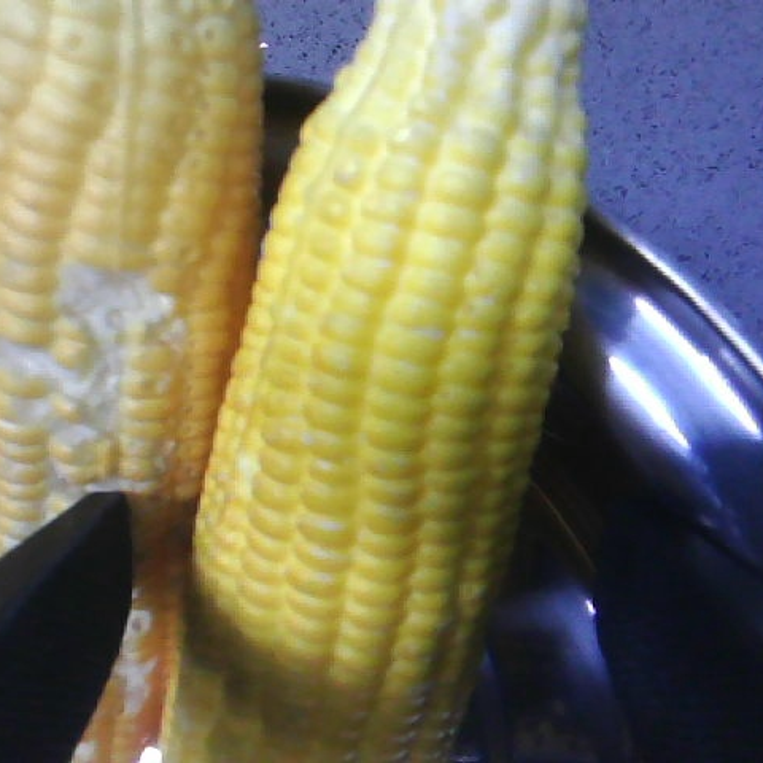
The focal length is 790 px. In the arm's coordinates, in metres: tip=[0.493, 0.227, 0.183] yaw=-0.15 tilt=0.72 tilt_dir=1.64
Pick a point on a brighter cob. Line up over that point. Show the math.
Brighter cob: at (407, 398)
Where the gripper would land: (377, 553)
Error right in the picture ≈ 0.009 m
Error up in the picture ≈ 0.015 m
Picture right, in the arm's axes = (cos(yaw), sin(yaw)) = (cos(-0.15), sin(-0.15)) = (0.989, -0.149)
Picture up, in the arm's axes = (-sin(yaw), cos(yaw)) = (0.149, 0.989)
Move = error right × picture right + error up × picture up = 0.009 × (0.989, -0.149) + 0.015 × (0.149, 0.989) = (0.011, 0.013) m
Target = tip + move = (0.493, 0.227) + (0.011, 0.013) = (0.504, 0.240) m
Length of the move = √(0.011² + 0.013²) = 0.017 m
Lined up already (within 0.02 m)? 0.017 < 0.02, so yes
